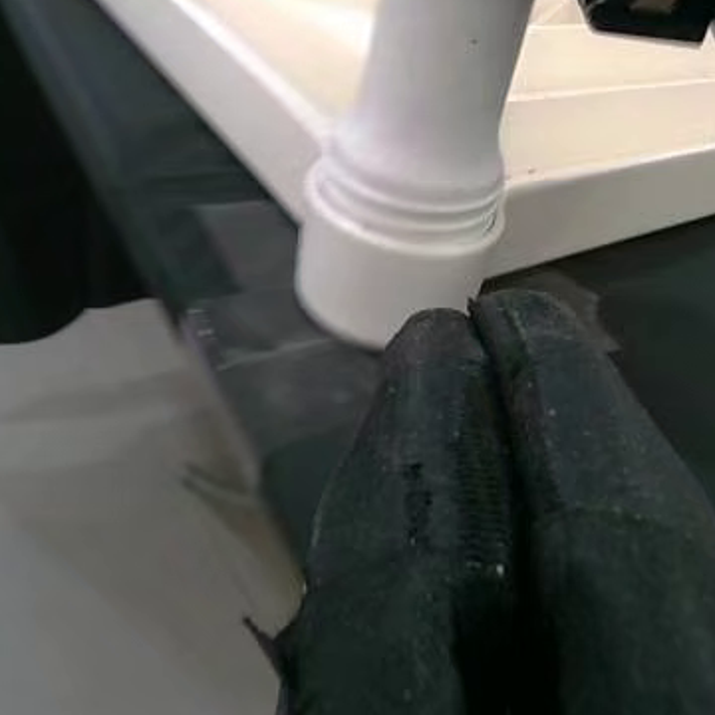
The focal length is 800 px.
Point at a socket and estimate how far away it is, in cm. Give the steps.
Location: (398, 223)
Endpoints: (324, 139), (503, 165)
Size in pixels = sqrt((503 - 324)^2 + (165 - 139)^2) = 181 px
Real size ≈ 4.5 cm
Distance = focal length * real size / size in pixels = 800 * 4.5 / 181 = 19.9 cm
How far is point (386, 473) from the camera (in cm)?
6.4
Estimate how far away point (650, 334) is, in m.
0.227
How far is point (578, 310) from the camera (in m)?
0.225
